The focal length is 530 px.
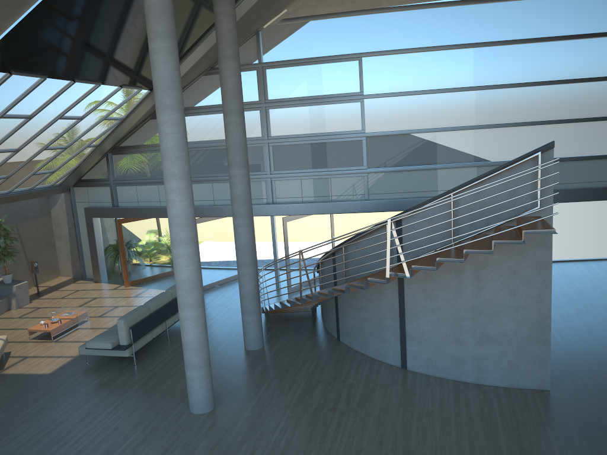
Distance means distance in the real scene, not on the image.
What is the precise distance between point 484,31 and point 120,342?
33.7 ft

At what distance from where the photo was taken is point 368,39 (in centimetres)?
1239

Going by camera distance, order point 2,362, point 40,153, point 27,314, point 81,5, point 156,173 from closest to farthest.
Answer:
point 81,5, point 2,362, point 40,153, point 27,314, point 156,173

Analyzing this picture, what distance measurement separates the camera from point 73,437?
24.1ft

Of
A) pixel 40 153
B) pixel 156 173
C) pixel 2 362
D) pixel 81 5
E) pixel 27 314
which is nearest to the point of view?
pixel 81 5

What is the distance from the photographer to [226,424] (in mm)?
7429

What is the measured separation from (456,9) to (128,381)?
1048 cm

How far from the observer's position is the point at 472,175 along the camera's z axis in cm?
1265

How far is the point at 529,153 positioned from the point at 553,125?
5.99m

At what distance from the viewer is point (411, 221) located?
8189 millimetres

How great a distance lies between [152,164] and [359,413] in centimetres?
966

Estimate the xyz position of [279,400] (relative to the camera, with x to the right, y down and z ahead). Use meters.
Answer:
(-0.37, 2.63, 8.01)

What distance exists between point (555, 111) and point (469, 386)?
7435mm

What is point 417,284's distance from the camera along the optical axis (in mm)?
8322

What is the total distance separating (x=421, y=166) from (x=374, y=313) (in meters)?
4.96

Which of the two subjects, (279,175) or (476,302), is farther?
(279,175)

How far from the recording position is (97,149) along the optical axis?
13.9m

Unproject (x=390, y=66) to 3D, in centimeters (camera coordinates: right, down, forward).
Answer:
(206, -381, 1240)

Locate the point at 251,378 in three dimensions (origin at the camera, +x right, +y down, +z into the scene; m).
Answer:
(-0.87, 2.53, 8.81)

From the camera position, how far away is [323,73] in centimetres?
1269

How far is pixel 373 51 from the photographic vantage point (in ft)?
40.7

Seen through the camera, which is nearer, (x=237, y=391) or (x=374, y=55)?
(x=237, y=391)

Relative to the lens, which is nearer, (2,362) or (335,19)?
(2,362)
